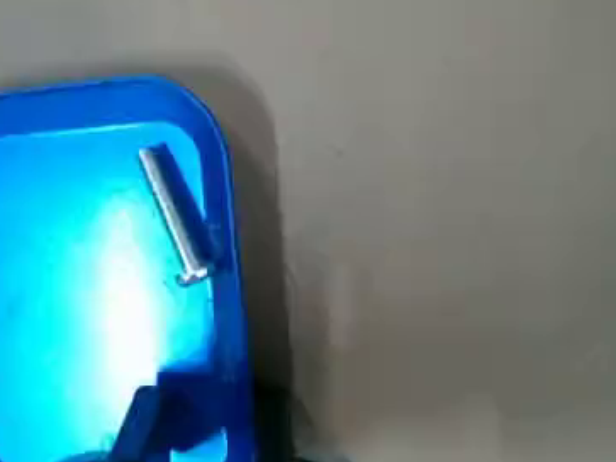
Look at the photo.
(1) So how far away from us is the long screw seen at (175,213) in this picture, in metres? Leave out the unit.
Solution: 0.14
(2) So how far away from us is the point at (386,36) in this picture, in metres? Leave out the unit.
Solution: 0.14
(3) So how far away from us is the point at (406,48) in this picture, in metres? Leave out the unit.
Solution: 0.14
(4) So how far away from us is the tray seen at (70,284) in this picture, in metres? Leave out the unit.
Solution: 0.15
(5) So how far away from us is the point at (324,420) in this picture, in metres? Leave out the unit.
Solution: 0.16
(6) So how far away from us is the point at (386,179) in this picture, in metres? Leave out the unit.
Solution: 0.15
